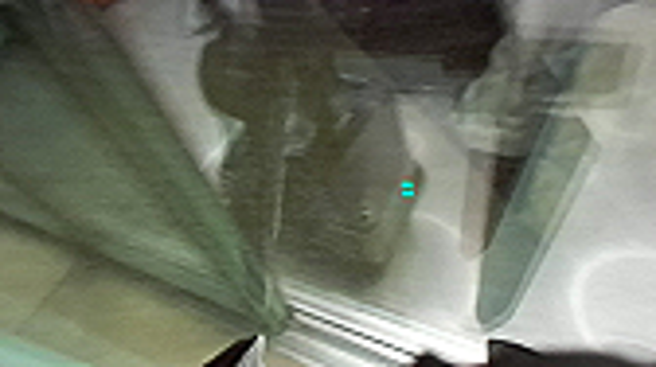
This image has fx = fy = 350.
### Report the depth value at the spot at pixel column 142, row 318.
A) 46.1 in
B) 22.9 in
A)

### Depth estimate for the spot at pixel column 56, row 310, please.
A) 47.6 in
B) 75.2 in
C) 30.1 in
A)

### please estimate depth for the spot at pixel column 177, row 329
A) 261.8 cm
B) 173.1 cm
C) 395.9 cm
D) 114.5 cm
D)

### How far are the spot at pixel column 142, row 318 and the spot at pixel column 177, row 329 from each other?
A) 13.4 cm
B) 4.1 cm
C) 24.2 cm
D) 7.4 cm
A)

